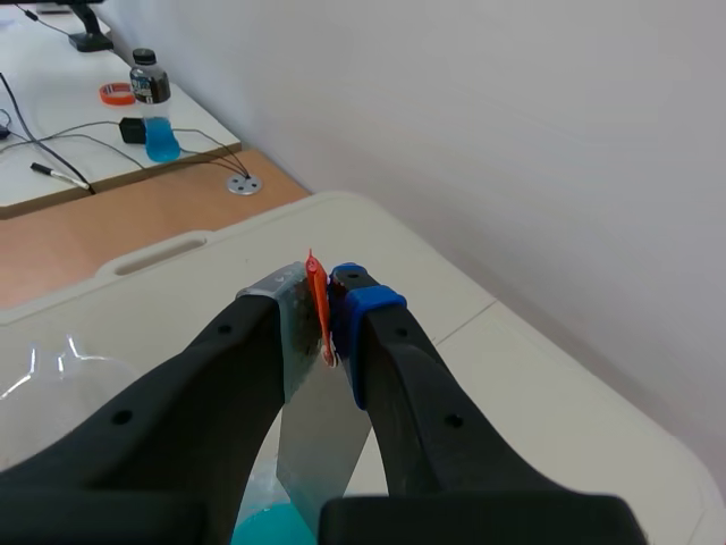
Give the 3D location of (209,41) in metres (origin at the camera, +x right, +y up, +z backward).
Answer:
(-0.369, 0.523, -1.007)

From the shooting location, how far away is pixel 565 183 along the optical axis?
52.9 centimetres

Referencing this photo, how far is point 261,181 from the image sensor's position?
96.3 centimetres

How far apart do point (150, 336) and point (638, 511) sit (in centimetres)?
44.4

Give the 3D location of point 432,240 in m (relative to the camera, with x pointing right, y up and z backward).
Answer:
(0.104, 0.049, -0.738)

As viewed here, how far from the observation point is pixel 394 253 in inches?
20.96

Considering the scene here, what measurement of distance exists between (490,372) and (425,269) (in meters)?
0.14

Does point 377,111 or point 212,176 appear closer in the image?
point 377,111

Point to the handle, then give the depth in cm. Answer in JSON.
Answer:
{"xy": [319, 290], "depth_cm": 12.1}

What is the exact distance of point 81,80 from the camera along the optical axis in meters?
1.14

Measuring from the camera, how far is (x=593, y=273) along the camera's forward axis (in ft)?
1.80

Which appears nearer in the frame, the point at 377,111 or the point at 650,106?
the point at 650,106

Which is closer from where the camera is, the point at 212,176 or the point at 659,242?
the point at 659,242

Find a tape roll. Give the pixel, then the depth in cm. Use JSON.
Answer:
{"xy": [117, 93], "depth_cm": 109.8}

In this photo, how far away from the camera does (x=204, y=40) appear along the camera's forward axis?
3.348 ft

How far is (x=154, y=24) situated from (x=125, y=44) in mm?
296

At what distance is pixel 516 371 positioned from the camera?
435 mm

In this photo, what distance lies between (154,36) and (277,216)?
1.00 metres

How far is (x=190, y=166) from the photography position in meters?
0.97
